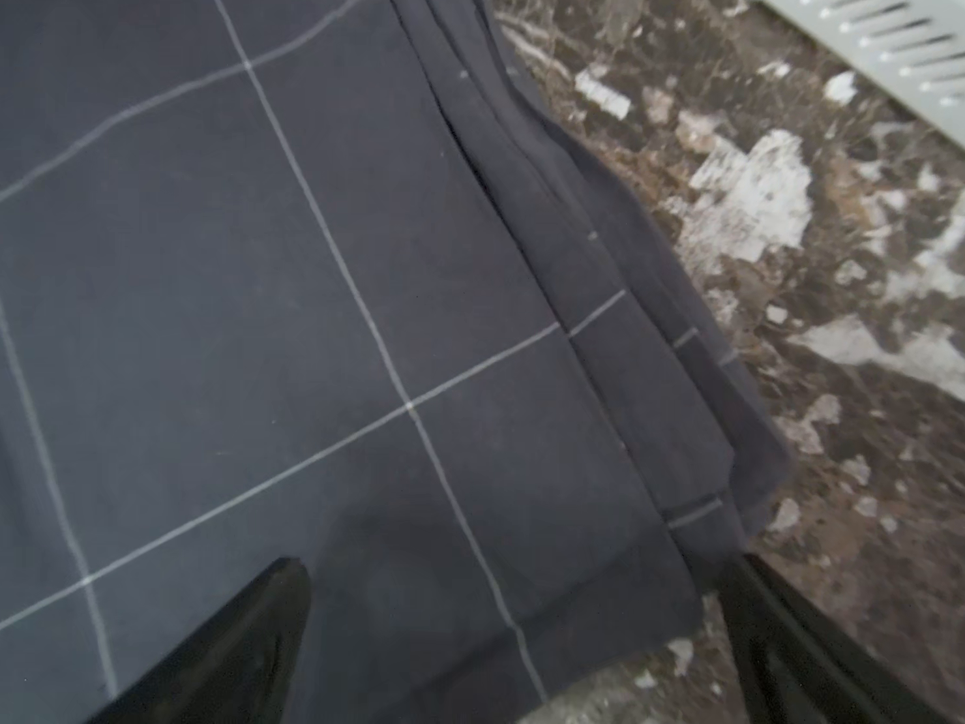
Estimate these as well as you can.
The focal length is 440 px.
The gripper must shift which way to line up with the grey cloth seen at column 286, row 306, left or right? left
Would the gripper still be short of the grey cloth seen at column 286, row 306 after advancing 6 centimeters in the direction it points? no
